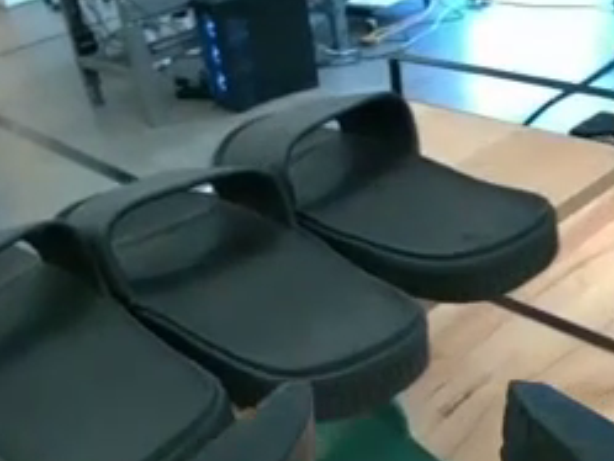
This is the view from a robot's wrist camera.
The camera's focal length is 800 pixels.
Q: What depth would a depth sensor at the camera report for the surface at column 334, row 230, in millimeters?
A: approximately 381 millimeters
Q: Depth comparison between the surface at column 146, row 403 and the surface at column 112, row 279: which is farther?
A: the surface at column 112, row 279
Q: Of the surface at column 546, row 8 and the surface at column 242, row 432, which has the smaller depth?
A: the surface at column 242, row 432
